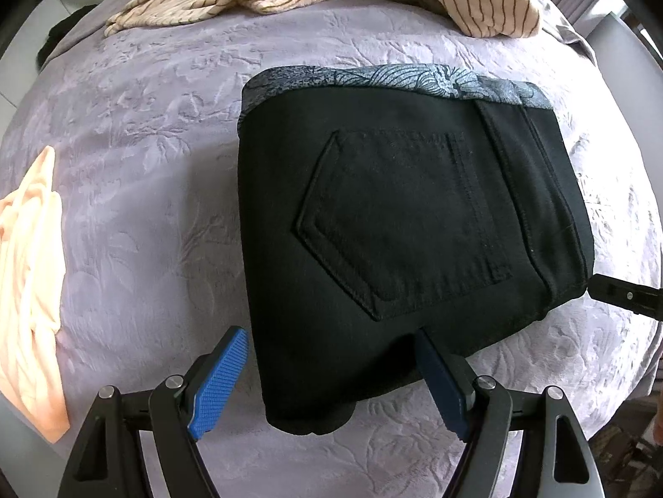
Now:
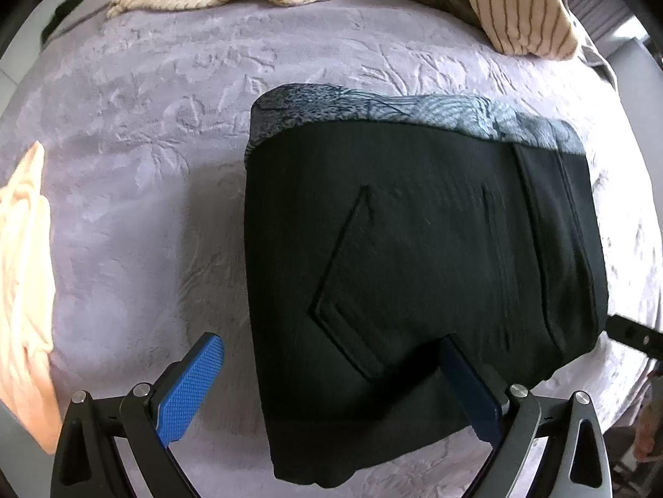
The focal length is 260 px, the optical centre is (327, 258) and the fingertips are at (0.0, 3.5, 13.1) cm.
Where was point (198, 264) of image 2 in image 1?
[198, 226]
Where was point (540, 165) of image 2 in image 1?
[505, 117]
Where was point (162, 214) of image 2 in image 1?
[166, 188]
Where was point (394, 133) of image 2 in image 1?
[359, 94]
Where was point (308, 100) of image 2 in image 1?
[287, 76]
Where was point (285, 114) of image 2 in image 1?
[269, 87]
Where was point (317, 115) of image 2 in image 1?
[293, 84]
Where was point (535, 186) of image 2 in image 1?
[500, 134]
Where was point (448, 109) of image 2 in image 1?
[406, 73]
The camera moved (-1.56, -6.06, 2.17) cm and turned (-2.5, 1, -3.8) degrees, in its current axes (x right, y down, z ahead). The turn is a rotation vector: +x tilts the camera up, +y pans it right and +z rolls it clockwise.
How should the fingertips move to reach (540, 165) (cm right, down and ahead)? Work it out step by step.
In image 1: (505, 117)
Lens distortion: too large to triangulate
Depth ≈ 19.0 cm
Right of the camera ≈ 22.2 cm
Down from the camera ≈ -9.6 cm
Offset = (right, down, depth) - fingertips = (22.2, -9.6, 19.0) - (0.0, 3.5, 13.1) = (22.2, -13.1, 5.9) cm
If I closed now, would that point be between the fingertips? no
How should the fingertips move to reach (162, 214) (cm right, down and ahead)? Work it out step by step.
In image 1: (166, 188)
Lens distortion: too large to triangulate
Depth ≈ 22.9 cm
Right of the camera ≈ -17.3 cm
Down from the camera ≈ -4.5 cm
Offset = (right, down, depth) - fingertips = (-17.3, -4.5, 22.9) - (0.0, 3.5, 13.1) = (-17.3, -8.0, 9.8) cm
If I closed now, would that point be between the fingertips? no
